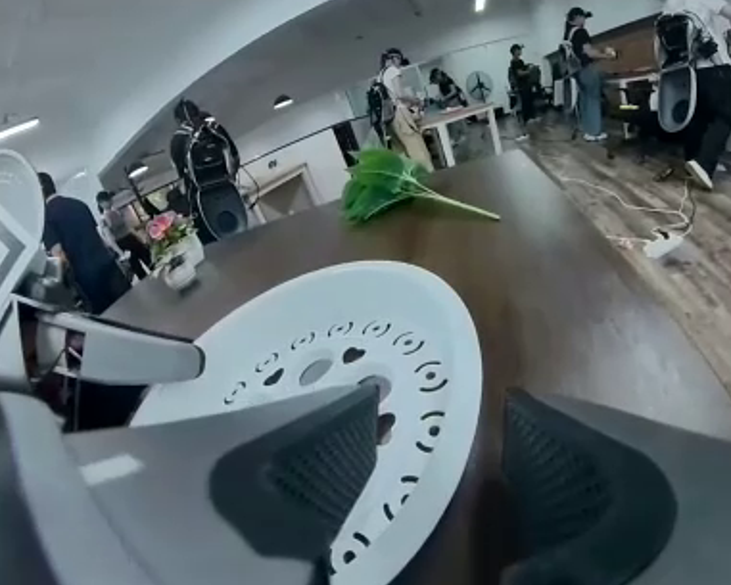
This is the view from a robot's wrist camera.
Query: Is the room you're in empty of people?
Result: No, several people are there.
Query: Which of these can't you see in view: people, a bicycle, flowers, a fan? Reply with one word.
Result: Bicycle
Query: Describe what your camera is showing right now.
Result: A gripper is over a white plate-like piece with cut-out holes on a dark brown tabletop, with a green leafy bunch further along and several people working at tables in the background.
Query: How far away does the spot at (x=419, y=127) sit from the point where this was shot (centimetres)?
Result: 244.8
